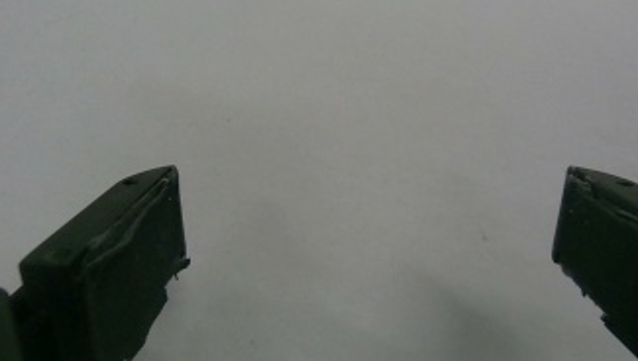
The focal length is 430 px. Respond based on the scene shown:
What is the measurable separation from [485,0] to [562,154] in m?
0.098

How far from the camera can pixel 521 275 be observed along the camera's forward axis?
12.5 centimetres

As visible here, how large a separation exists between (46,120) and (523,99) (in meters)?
0.173

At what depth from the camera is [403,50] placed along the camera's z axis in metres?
0.177

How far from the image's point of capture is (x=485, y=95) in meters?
0.167

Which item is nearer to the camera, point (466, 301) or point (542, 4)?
point (466, 301)

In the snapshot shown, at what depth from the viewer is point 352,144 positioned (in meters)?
0.144

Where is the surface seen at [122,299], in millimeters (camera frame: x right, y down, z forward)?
(-31, 19, 70)

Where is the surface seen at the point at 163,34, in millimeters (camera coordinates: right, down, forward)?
(-60, -57, 165)

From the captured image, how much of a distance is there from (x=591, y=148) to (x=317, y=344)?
12.8 centimetres

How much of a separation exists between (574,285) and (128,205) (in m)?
0.122

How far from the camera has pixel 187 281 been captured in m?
0.112

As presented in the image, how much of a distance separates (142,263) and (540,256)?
113 mm

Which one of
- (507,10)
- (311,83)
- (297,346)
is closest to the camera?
(297,346)

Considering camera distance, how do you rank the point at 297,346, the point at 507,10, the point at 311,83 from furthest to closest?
the point at 507,10 → the point at 311,83 → the point at 297,346

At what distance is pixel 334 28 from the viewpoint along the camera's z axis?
0.180m

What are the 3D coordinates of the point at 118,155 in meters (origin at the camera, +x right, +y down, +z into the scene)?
(-0.061, -0.008, 0.131)

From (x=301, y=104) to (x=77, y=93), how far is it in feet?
0.246

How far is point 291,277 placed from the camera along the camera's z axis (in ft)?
0.381

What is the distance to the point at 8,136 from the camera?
0.130 metres

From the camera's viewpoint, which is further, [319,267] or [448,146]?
[448,146]

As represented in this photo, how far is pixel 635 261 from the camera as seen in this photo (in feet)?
0.230

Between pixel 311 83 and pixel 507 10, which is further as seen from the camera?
pixel 507 10
